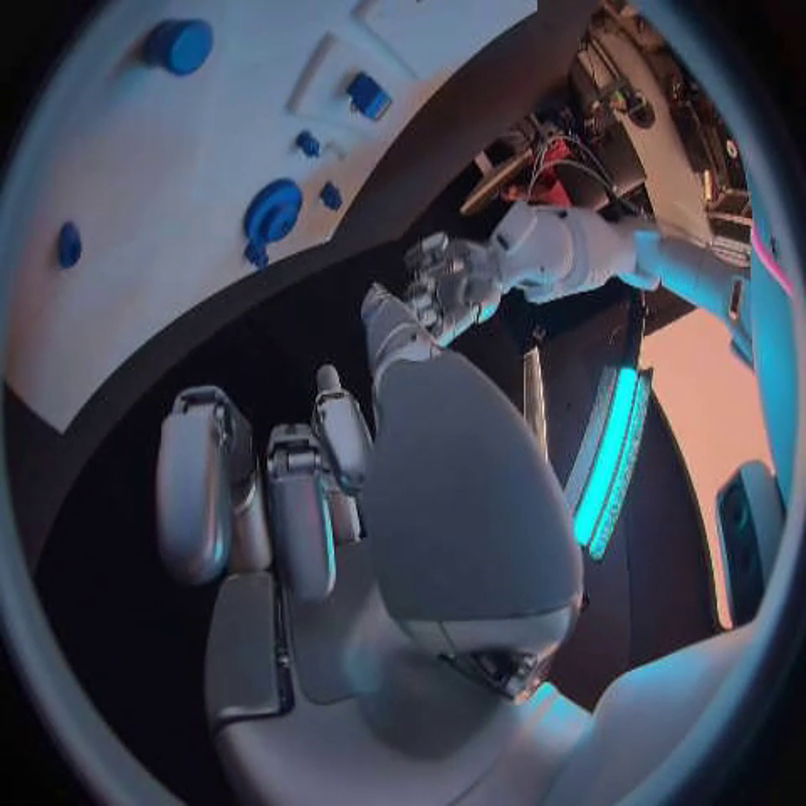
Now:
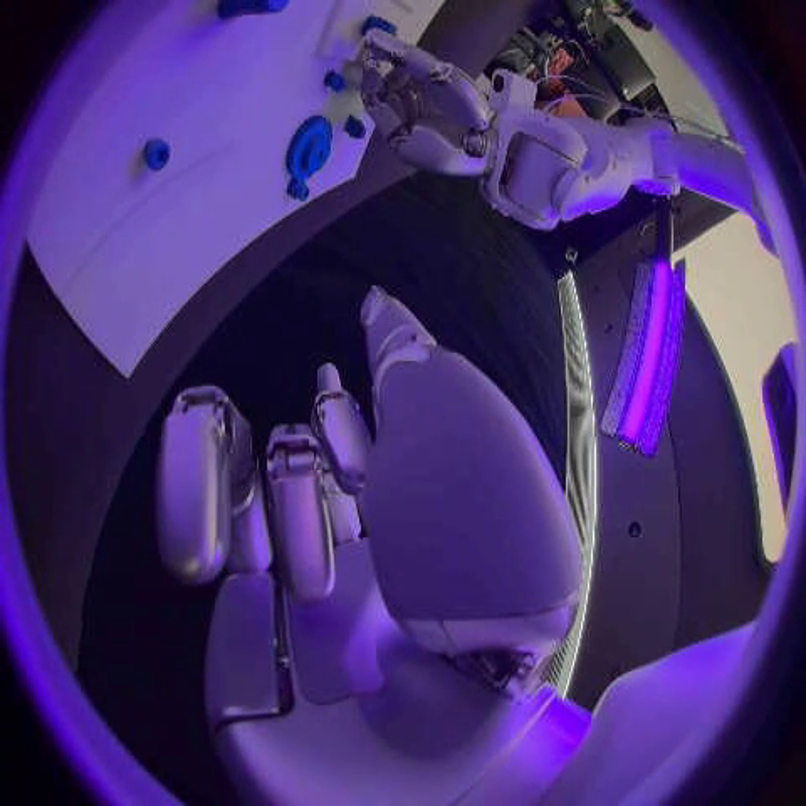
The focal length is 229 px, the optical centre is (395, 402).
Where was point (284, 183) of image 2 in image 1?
[240, 248]
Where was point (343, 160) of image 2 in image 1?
[313, 228]
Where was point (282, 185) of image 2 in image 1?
[238, 250]
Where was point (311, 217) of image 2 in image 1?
[274, 277]
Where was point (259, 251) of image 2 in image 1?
[211, 309]
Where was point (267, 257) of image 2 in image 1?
[221, 315]
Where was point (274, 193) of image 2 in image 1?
[227, 258]
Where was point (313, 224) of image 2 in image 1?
[276, 283]
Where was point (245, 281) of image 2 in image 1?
[194, 337]
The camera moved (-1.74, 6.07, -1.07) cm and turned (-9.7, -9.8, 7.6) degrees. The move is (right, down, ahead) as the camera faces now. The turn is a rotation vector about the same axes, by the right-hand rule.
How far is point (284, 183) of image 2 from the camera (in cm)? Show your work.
Match in image 1: (240, 248)
Lens distortion: too large to triangulate
Estimated depth ≈ 18.8 cm
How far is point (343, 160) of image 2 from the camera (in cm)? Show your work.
Match in image 1: (313, 228)
Lens distortion: too large to triangulate
Estimated depth ≈ 25.1 cm
